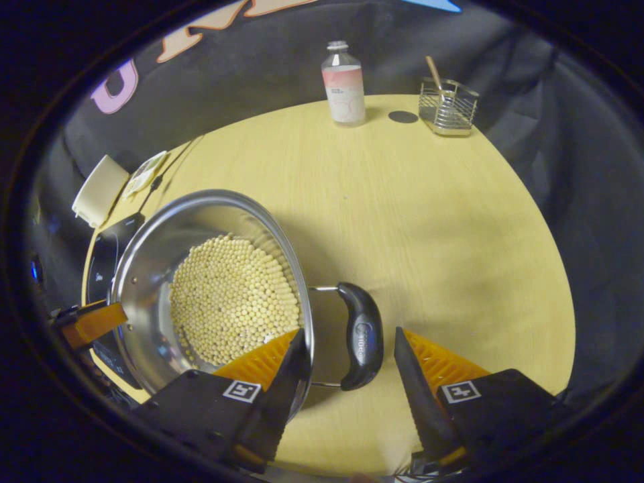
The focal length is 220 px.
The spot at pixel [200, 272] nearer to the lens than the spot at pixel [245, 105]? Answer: yes
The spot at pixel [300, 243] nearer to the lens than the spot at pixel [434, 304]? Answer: no
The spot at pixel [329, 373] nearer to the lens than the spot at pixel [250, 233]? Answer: yes
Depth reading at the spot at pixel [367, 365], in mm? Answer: 112 millimetres
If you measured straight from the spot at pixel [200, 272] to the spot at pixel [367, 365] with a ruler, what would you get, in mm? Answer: 232 millimetres
